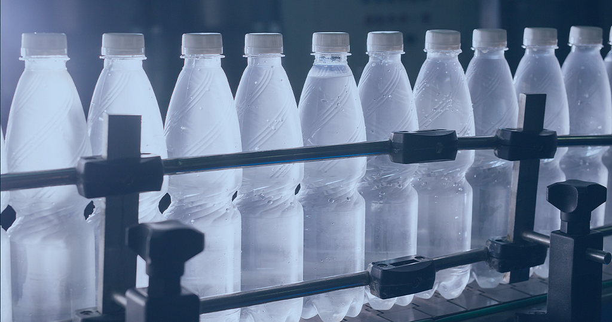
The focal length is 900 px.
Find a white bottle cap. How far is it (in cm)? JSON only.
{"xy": [43, 44], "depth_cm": 60.2}
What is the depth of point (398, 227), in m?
0.752
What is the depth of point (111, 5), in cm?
82.1
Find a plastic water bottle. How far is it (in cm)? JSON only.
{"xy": [379, 169], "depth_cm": 76.6}
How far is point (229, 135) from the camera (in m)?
0.668
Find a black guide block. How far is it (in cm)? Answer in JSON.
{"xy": [119, 175], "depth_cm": 56.0}
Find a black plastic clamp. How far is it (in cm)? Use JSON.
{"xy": [401, 276], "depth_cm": 65.7}
